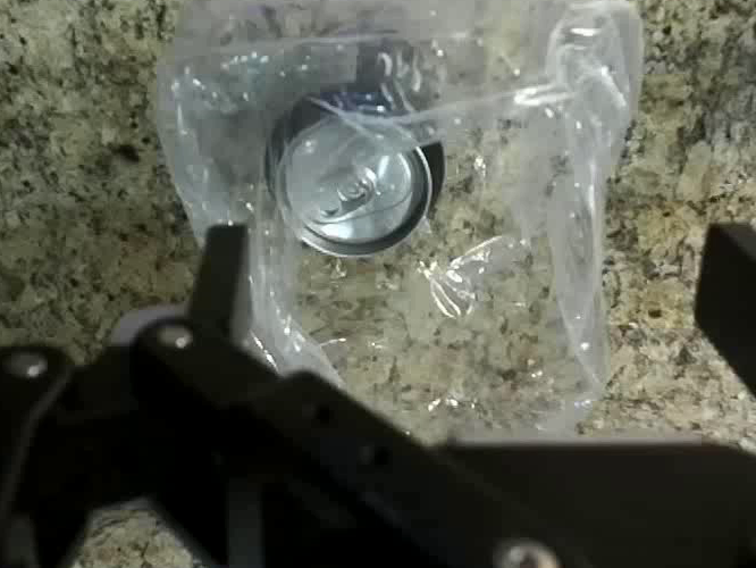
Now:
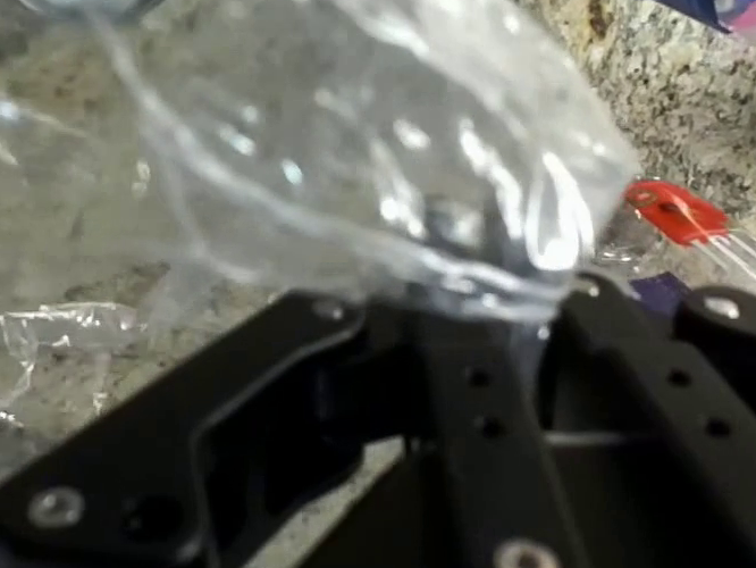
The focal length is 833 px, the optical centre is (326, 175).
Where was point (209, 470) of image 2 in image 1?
on the gripper
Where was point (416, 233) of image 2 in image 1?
moved
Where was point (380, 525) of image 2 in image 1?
on the gripper
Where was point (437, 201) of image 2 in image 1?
moved
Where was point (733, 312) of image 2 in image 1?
on the gripper
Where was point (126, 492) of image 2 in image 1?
on the gripper
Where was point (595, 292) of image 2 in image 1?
on the gripper
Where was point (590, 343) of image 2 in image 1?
on the gripper
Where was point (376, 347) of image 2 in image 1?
on the gripper
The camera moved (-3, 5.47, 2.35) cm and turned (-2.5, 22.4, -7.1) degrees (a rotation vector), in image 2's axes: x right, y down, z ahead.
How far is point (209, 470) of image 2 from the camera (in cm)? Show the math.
Match in image 1: it moves with the camera, so can't triangulate
Depth ≈ 9.5 cm
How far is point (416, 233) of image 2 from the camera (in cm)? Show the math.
Match in image 1: it moved, so can't triangulate
Depth ≈ 12.6 cm
